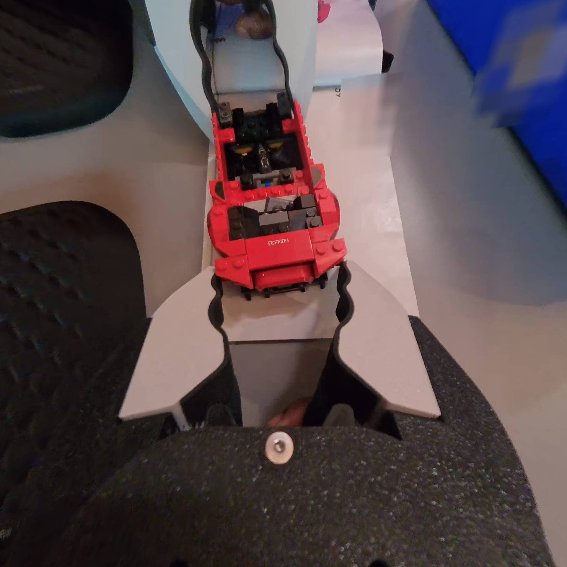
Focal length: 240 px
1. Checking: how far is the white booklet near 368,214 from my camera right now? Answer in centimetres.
15.8 cm
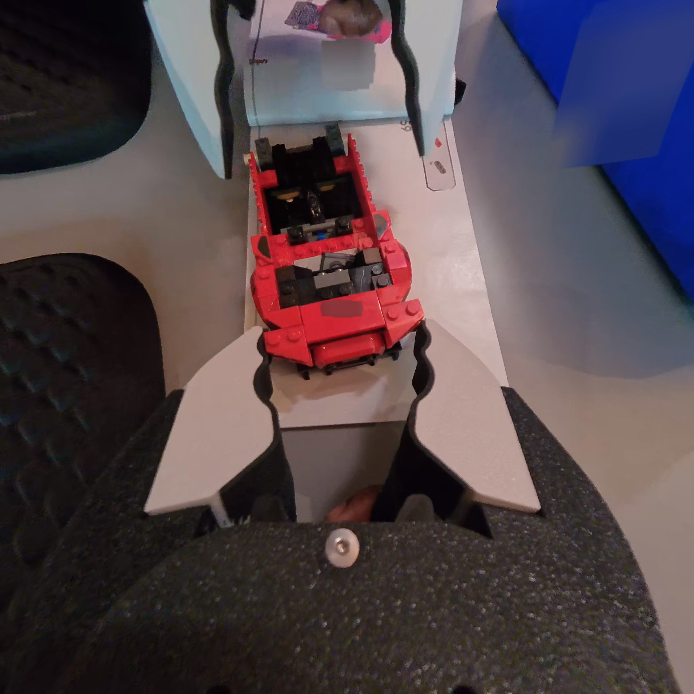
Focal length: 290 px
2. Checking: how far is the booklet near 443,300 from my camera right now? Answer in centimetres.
15.6 cm
